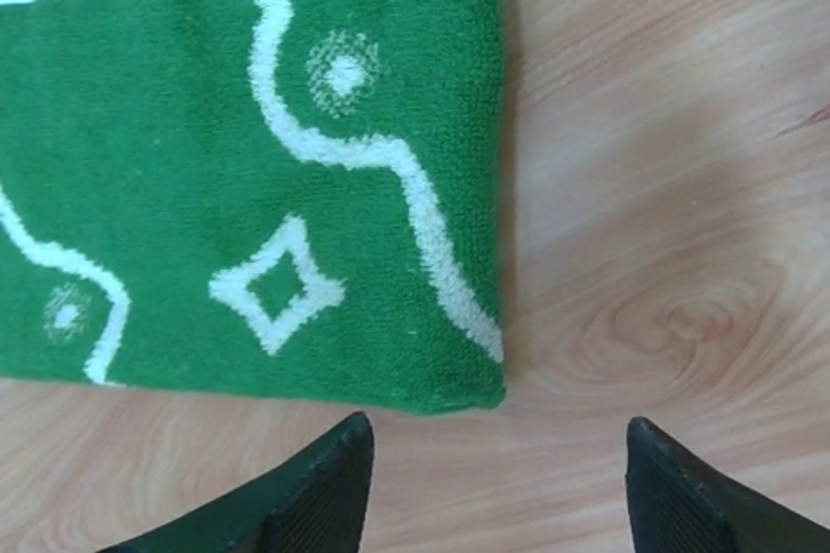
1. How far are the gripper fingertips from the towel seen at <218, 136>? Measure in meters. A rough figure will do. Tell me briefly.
Straight-line range from the fingertips to the towel seen at <218, 136>: 0.11 meters.
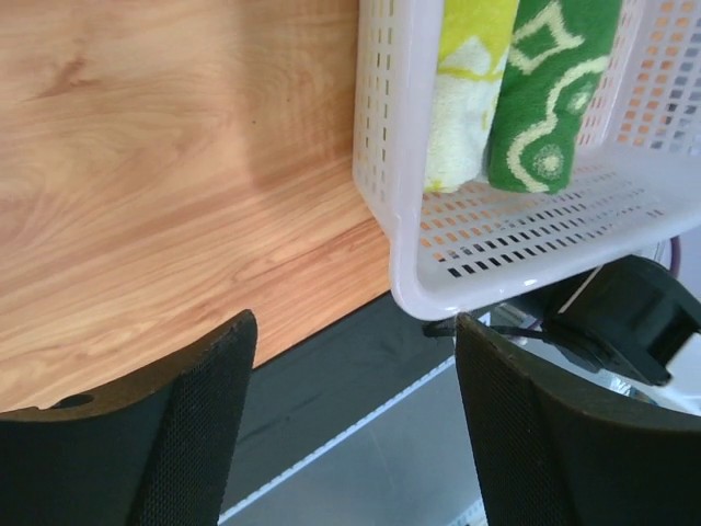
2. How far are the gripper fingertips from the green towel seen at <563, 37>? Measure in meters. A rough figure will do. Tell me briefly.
Straight-line range from the fingertips to the green towel seen at <563, 37>: 0.20 meters.
